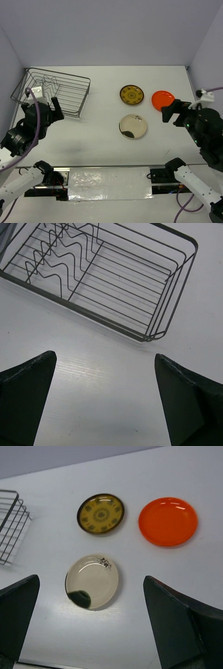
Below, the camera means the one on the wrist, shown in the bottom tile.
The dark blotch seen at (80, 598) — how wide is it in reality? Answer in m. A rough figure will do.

0.04 m

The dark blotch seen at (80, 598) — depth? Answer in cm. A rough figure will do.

50 cm

